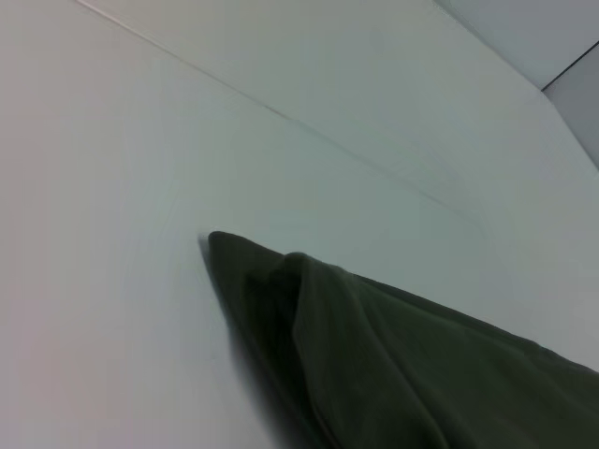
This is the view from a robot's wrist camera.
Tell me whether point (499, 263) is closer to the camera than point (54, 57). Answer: No
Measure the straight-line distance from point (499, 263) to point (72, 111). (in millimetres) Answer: Approximately 316 millimeters.
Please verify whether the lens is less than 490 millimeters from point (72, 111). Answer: Yes
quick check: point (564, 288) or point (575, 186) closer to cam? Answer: It's point (564, 288).
